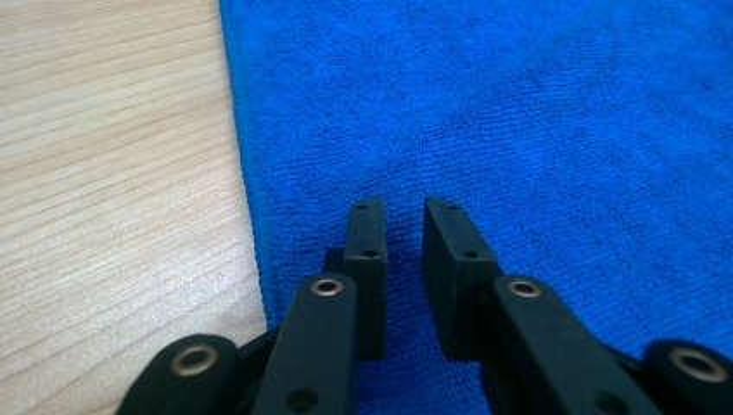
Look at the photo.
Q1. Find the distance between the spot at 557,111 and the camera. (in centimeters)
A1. 16.4 cm

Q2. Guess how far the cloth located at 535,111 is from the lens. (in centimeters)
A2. 16.2 cm

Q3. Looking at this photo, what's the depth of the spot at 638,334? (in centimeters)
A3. 10.5 cm

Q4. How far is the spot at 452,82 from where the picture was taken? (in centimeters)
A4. 16.0 cm

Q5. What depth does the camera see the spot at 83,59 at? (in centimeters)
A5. 15.4 cm

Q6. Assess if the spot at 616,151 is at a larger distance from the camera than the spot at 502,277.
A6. yes

